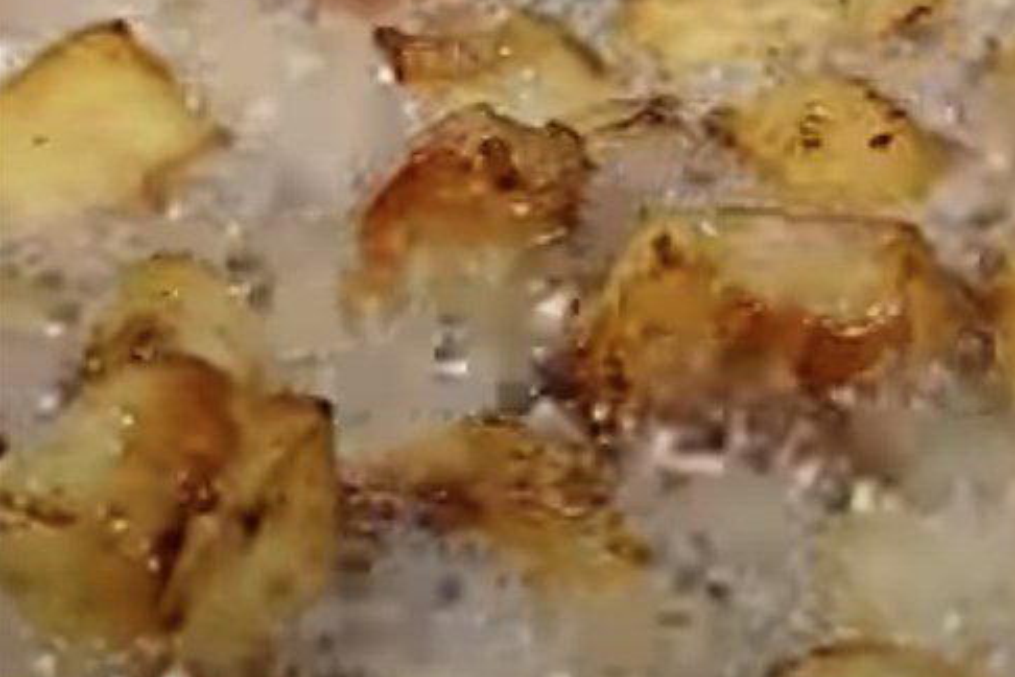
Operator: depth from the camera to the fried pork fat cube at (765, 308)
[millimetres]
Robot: The depth is 347 millimetres.
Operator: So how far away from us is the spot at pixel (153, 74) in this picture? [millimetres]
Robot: Estimated at 367 millimetres.
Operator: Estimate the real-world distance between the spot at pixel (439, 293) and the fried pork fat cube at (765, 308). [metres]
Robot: About 0.022 metres, straight-line.
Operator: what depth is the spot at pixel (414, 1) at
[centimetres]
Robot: The camera is 37.9 centimetres from the spot at pixel (414, 1).
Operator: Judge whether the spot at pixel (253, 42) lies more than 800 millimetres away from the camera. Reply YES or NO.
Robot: NO
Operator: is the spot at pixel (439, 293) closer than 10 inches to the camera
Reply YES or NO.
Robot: NO
